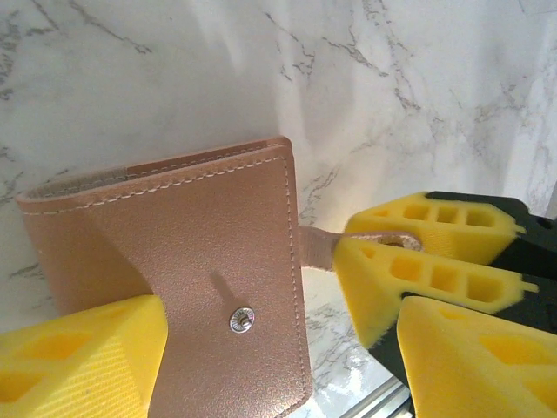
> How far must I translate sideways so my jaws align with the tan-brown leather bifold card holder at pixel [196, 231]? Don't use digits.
left: two centimetres
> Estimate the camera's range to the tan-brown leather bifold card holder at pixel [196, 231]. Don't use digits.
nine centimetres
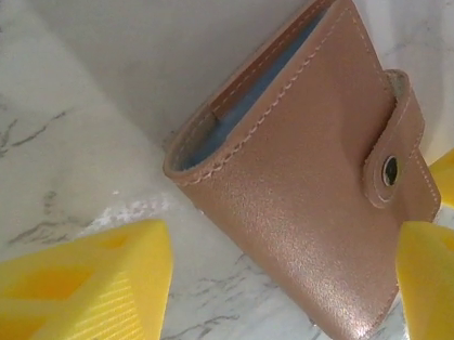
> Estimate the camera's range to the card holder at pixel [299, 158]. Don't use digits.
eleven centimetres
